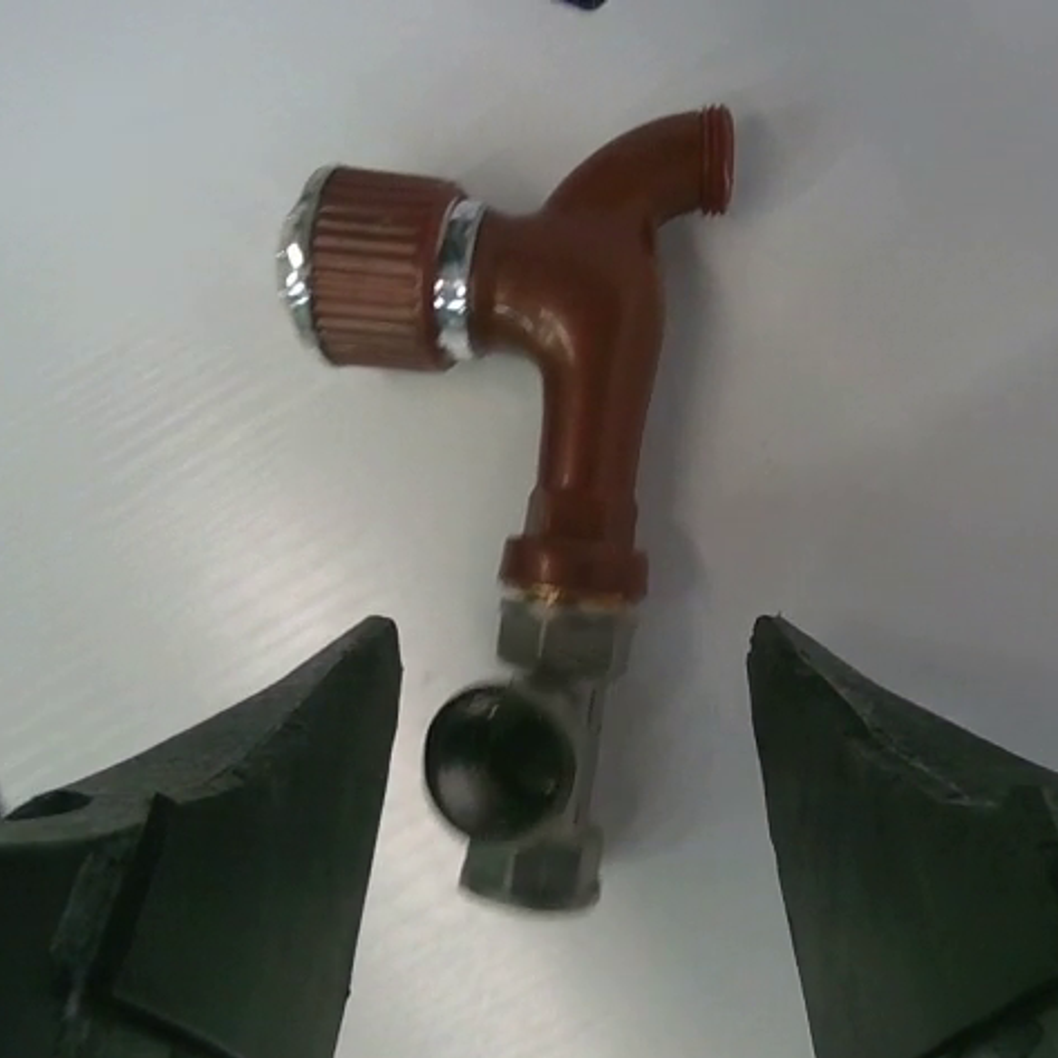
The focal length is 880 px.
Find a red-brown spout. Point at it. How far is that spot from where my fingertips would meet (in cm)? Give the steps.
Where the fingertips would meet: pixel (573, 635), depth ≈ 14.9 cm
Red-brown spout: pixel (405, 278), depth ≈ 15.7 cm
Forward = object depth - fingertip depth = 15.7 - 14.9 = 0.8 cm
Right of the fingertips ≈ -3.0 cm
Down from the fingertips ≈ -6.3 cm
Distance = √(forward² + right² + down²) = √(0.8² + (-3.0)² + (-6.3)²) = 7.0 cm
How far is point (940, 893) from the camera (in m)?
0.07
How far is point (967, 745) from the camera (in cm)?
9.3
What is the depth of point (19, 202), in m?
0.21
